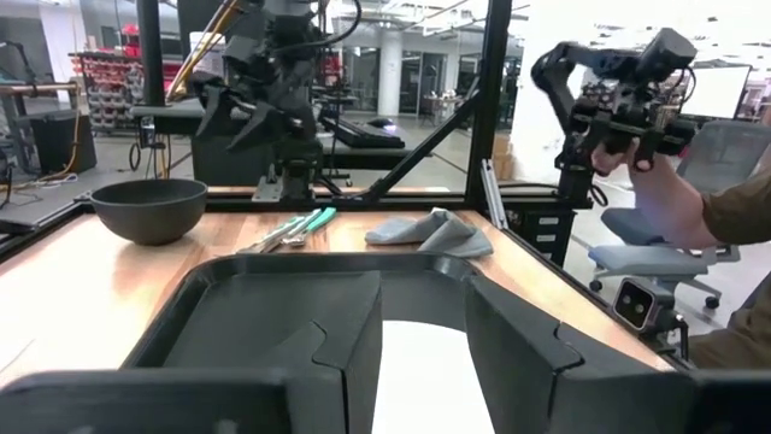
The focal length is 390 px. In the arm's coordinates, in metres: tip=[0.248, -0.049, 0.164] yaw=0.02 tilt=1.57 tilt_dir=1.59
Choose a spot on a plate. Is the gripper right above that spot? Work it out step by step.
Plate: pixel (421, 374)
Spot straight below the gripper: below the picture
Gap right in the picture ≈ 0.027 m
Gap up in the picture ≈ 0.169 m
Picture right, in the arm's axes = (cos(yaw), sin(yaw)) = (cos(0.02), sin(0.02)) = (1.000, 0.020)
Picture up, in the arm's axes = (-sin(yaw), cos(yaw)) = (-0.020, 1.000)
Move = gap right · picture right + gap up · picture up = 0.027 · (1.000, 0.020) + 0.169 · (-0.020, 1.000) = (0.024, 0.170) m
Target = tip + move = (0.248, -0.049) + (0.024, 0.170) = (0.272, 0.121) m
Length of the move = √(0.024² + 0.170²) = 0.172 m
Lined up (within 0.02 m)? 0.172 ≥ 0.02, so no
